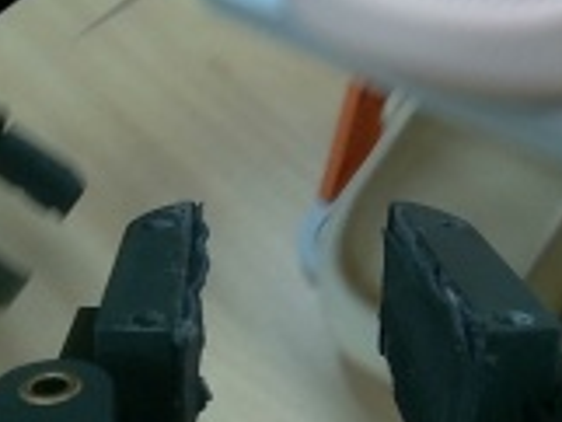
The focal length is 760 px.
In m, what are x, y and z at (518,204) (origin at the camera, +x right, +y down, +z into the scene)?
(0.086, -0.002, 0.284)

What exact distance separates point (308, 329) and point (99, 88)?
0.674 feet

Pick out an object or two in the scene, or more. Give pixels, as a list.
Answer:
- orange post [357,148]

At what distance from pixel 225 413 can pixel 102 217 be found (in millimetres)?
128

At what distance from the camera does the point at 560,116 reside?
0.17 meters

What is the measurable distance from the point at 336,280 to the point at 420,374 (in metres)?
0.18

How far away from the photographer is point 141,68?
44.5 cm

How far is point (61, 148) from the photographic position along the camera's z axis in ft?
1.39

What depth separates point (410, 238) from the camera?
0.10 m

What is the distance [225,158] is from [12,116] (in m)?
0.15

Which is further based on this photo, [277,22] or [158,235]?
[277,22]

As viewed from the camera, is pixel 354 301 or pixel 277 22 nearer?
pixel 277 22

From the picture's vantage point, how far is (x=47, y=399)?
0.220ft

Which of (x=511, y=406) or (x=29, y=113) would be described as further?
(x=29, y=113)

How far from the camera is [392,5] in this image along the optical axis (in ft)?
0.56

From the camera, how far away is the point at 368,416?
302 millimetres

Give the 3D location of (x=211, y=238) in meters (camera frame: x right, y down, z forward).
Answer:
(-0.034, 0.014, 0.366)

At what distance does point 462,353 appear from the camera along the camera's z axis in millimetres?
77
